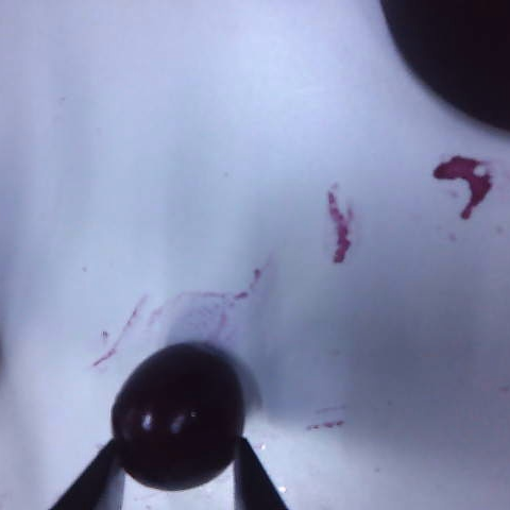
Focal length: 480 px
A gripper closing on the cherry at pixel 179,406 needs an opening of about 3 cm.
As far as I can tell, the cherry at pixel 179,406 is 10 cm from the camera.
